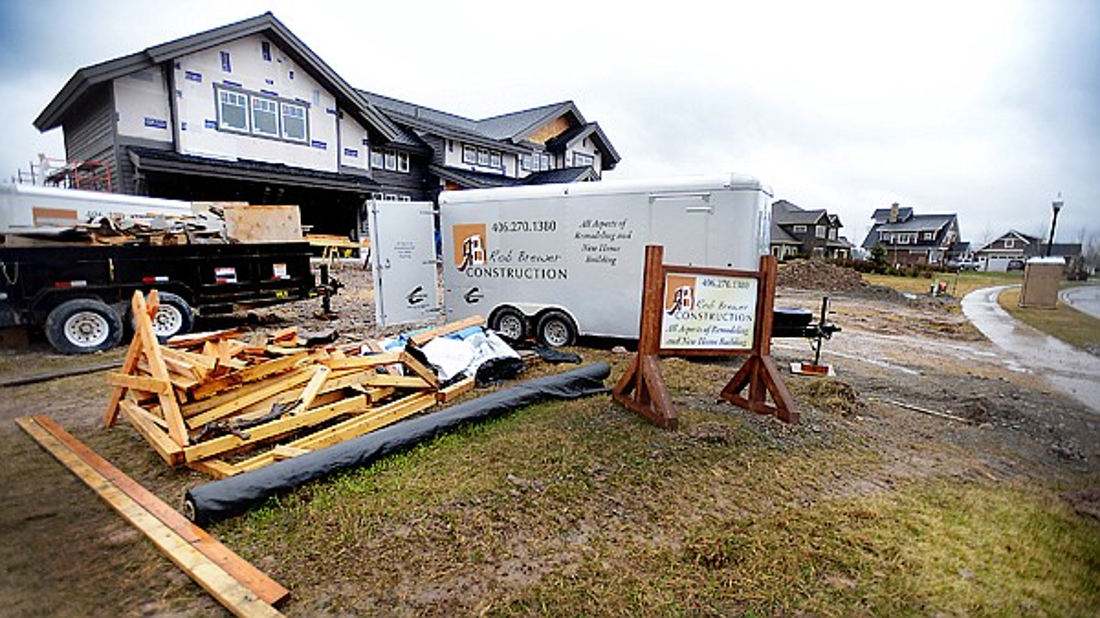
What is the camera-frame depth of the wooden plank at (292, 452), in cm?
417.2
